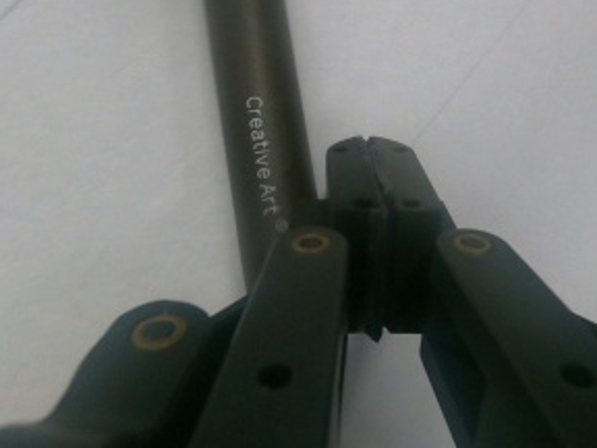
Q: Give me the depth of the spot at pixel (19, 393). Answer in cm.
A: The spot at pixel (19, 393) sits about 10.6 cm away.
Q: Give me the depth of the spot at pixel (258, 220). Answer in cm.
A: The spot at pixel (258, 220) sits about 9.4 cm away.
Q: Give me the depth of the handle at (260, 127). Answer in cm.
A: The handle at (260, 127) sits about 9.4 cm away.
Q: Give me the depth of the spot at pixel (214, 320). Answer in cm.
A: The spot at pixel (214, 320) sits about 6.7 cm away.
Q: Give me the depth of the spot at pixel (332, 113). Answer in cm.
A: The spot at pixel (332, 113) sits about 11.7 cm away.
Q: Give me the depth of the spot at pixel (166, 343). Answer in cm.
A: The spot at pixel (166, 343) sits about 6.2 cm away.
